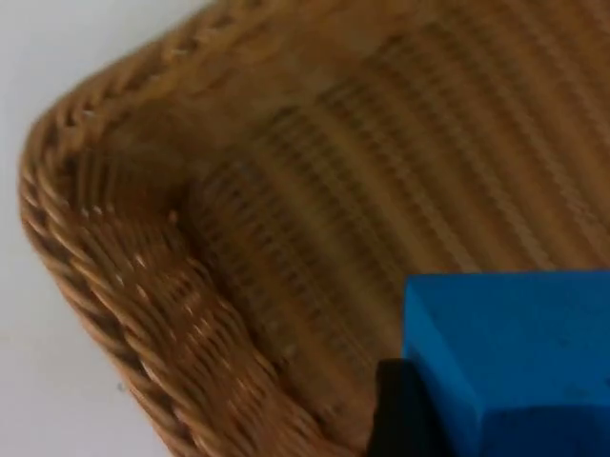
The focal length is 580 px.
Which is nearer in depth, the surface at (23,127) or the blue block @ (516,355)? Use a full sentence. Depth-wise, of the surface at (23,127) and the blue block @ (516,355), the nearer is the blue block @ (516,355).
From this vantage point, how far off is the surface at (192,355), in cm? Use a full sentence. From the lens, the surface at (192,355) is about 19cm away.
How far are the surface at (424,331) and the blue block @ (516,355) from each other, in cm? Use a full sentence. Measured point to point, the surface at (424,331) and the blue block @ (516,355) are 2cm apart.
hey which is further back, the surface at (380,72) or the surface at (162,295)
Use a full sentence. As for the surface at (380,72) and the surface at (162,295), the farther away is the surface at (380,72).
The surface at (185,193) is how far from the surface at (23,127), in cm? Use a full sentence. Between the surface at (23,127) and the surface at (185,193), the distance is 8cm.
